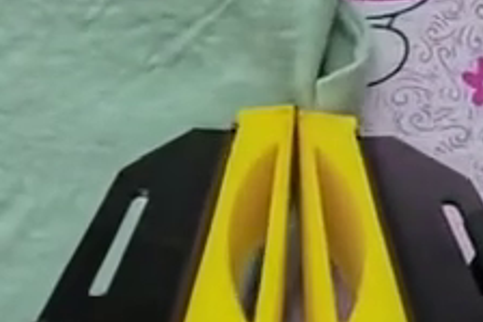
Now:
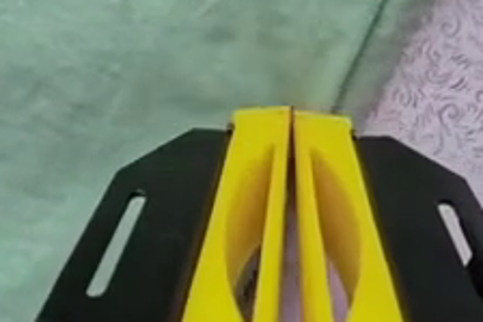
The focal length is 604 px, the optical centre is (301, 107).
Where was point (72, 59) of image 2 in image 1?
out of view
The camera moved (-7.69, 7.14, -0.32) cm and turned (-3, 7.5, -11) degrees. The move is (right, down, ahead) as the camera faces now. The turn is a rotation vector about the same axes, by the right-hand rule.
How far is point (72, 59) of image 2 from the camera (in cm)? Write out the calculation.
Match in image 1: out of view, so can't triangulate
Depth by eye: about 22.2 cm
